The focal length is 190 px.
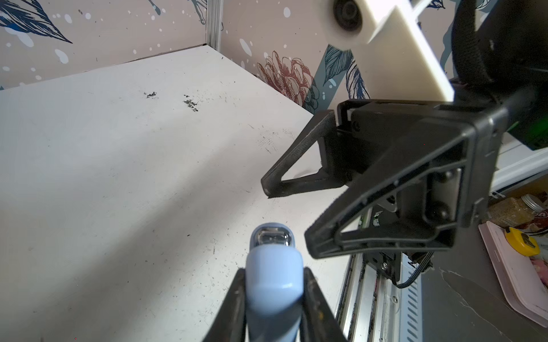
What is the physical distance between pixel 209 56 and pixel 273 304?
76.0cm

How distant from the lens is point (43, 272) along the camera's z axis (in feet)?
0.767

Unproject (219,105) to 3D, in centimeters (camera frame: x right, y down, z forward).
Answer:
(-14.4, -15.6, 52.6)

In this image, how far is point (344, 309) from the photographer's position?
0.311 metres

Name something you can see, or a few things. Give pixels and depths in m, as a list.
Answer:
- pale blue stapler (273, 266): 0.074 m

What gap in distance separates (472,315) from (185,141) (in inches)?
25.63

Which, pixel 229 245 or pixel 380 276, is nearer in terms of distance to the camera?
pixel 229 245

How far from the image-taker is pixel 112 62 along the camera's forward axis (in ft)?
1.710

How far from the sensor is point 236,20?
26.35 inches

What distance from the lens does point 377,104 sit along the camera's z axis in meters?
0.131

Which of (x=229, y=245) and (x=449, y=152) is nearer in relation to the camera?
(x=449, y=152)

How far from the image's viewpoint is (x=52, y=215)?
271 millimetres

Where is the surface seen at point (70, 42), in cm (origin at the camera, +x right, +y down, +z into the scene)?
(-45.7, -26.4, 43.5)

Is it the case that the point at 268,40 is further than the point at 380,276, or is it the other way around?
the point at 268,40

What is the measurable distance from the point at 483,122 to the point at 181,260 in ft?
1.097

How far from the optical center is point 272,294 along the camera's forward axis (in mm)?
70

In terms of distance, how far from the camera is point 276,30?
614mm

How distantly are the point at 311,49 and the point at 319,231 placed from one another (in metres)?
0.629
